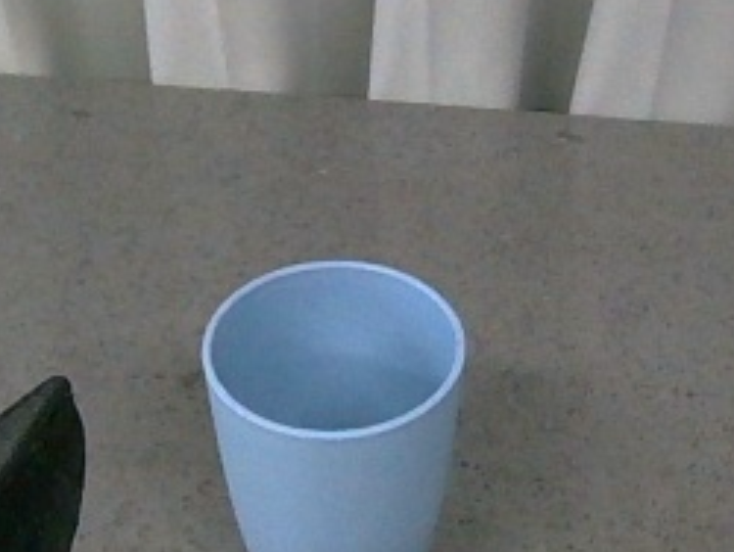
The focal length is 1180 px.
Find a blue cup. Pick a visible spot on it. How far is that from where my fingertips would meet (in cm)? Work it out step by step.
Where the fingertips would meet: at (553, 423), depth ≈ 10.2 cm
Blue cup: at (330, 356), depth ≈ 40.1 cm
Ahead = object depth - fingertip depth = 40.1 - 10.2 = 29.9 cm
Right of the fingertips ≈ -5.0 cm
Down from the fingertips ≈ 4.0 cm
Straight-line distance = √(ahead² + right² + down²) = √(29.9² + (-5.0)² + 4.0²) = 30.6 cm
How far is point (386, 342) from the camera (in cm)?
39.4
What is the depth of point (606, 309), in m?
0.535
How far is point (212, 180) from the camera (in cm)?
61.8
